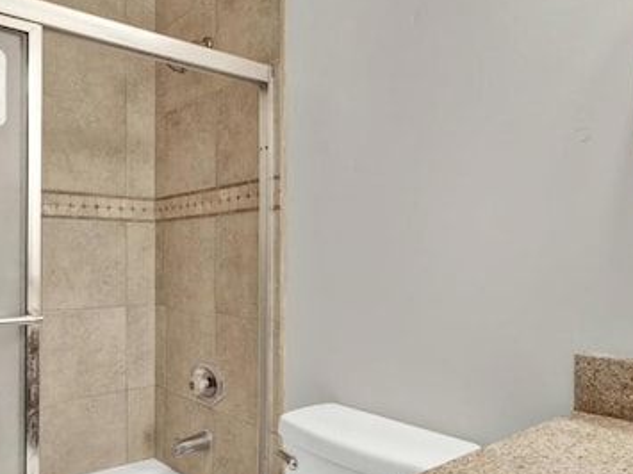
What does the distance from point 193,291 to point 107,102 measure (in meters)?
0.82

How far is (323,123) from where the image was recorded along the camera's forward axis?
1.54 metres

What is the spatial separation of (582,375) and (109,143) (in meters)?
1.74

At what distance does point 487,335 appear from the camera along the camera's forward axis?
1.19 metres

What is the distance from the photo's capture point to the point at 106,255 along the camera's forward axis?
2025 millimetres

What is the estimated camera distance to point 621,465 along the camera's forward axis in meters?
0.77

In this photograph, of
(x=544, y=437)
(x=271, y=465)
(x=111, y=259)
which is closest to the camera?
(x=544, y=437)

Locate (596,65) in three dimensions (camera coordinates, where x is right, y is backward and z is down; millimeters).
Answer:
(481, -1064, -301)

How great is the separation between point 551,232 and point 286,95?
87 cm

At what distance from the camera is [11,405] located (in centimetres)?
115

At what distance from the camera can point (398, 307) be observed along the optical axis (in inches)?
52.7

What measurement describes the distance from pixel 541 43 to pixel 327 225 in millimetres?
643

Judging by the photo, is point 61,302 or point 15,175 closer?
point 15,175

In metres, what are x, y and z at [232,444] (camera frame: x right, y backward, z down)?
(-0.29, -1.82, 0.71)

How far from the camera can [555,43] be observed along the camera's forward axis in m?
1.12

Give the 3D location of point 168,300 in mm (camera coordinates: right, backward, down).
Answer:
(-599, -2116, 255)

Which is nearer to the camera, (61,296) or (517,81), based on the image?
(517,81)

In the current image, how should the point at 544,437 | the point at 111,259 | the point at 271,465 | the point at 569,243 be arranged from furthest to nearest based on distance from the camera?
the point at 111,259 > the point at 271,465 > the point at 569,243 > the point at 544,437

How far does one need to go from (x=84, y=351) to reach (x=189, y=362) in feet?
1.33

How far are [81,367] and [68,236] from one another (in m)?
0.51

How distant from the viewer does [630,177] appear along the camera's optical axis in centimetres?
102

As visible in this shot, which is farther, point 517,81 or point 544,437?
point 517,81

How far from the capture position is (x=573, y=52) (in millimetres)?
1092
